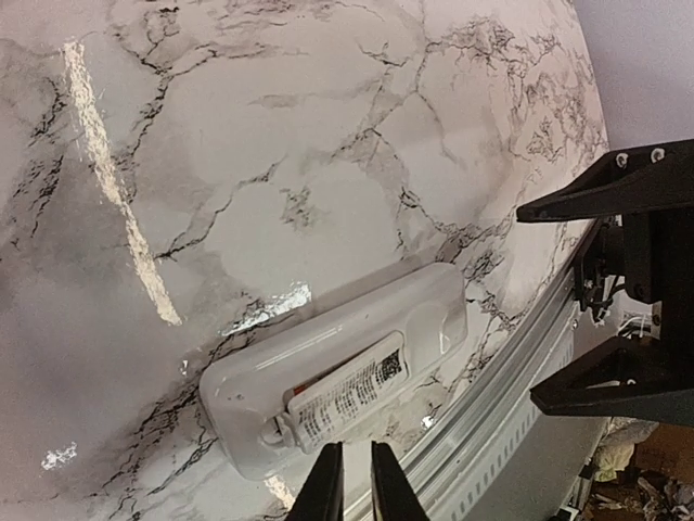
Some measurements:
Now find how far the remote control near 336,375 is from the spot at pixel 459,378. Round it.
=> 12 centimetres
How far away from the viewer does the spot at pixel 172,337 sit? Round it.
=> 11 centimetres
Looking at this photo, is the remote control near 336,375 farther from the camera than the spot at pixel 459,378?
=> no
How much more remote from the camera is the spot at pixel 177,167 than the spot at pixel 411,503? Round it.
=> 4 centimetres
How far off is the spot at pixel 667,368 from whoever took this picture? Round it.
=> 11 centimetres
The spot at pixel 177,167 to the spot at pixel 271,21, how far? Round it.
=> 7 centimetres
